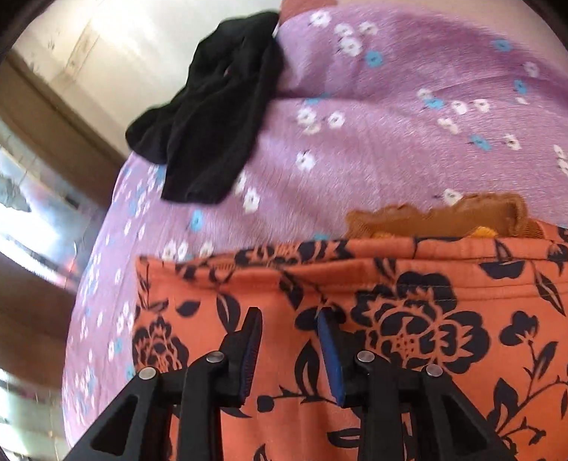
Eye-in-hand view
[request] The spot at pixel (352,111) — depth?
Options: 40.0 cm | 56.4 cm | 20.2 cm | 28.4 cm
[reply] 20.2 cm
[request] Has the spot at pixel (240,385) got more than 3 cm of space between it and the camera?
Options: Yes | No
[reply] Yes
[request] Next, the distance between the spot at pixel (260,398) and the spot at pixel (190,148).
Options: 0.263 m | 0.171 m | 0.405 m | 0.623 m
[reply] 0.263 m
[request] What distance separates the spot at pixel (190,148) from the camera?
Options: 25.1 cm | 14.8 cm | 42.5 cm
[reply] 25.1 cm
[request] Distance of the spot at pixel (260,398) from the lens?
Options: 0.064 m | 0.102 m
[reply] 0.102 m
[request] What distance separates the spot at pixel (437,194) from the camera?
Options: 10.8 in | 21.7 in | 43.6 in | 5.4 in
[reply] 5.4 in
